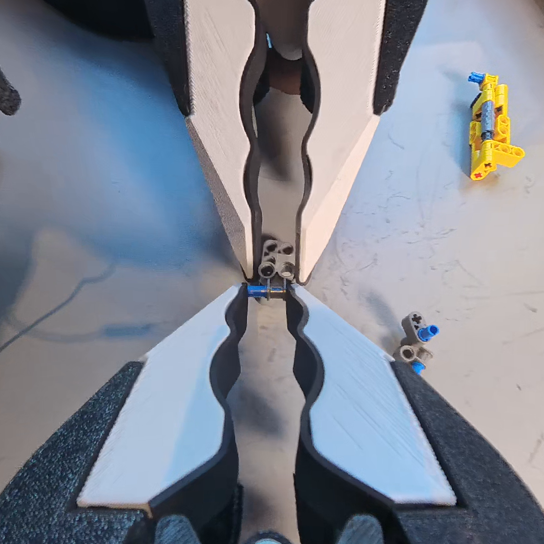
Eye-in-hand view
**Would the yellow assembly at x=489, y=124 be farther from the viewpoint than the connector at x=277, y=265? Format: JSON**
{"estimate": true}

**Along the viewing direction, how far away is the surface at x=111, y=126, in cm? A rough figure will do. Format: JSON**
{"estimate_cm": 21}

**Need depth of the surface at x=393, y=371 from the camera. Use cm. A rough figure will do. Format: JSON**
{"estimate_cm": 9}

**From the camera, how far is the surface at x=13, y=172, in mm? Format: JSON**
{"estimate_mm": 191}

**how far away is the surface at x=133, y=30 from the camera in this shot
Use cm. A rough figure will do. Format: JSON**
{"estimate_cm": 24}

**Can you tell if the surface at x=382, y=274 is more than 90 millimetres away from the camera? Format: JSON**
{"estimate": true}

